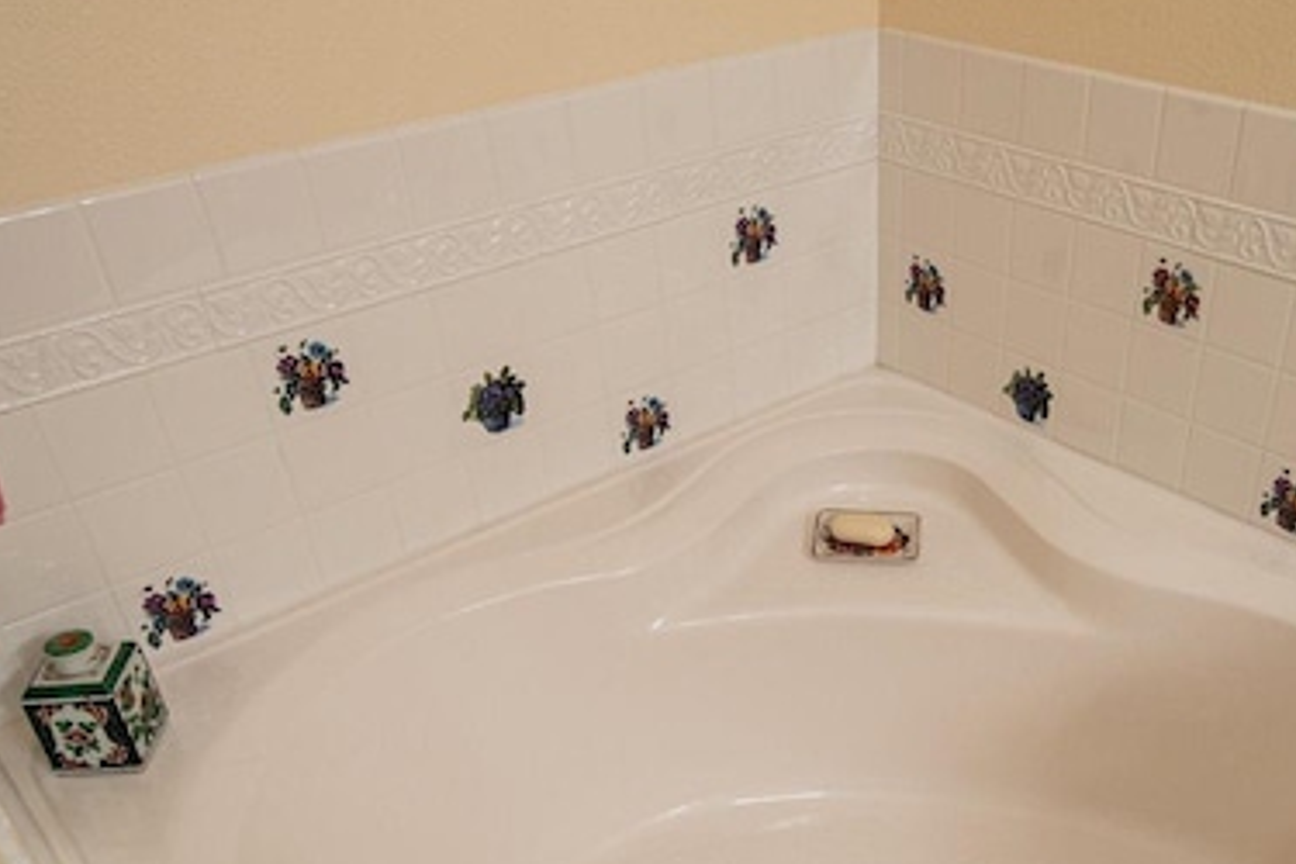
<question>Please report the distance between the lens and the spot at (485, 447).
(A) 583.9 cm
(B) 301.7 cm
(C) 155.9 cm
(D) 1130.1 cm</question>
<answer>(C) 155.9 cm</answer>
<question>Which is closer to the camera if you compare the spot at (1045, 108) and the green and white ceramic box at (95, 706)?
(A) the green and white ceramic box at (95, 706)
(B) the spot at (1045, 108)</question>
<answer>(A) the green and white ceramic box at (95, 706)</answer>
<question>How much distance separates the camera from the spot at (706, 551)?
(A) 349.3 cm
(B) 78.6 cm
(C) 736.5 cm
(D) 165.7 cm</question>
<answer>(D) 165.7 cm</answer>
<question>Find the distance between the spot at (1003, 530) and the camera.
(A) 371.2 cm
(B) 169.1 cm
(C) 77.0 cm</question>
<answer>(B) 169.1 cm</answer>
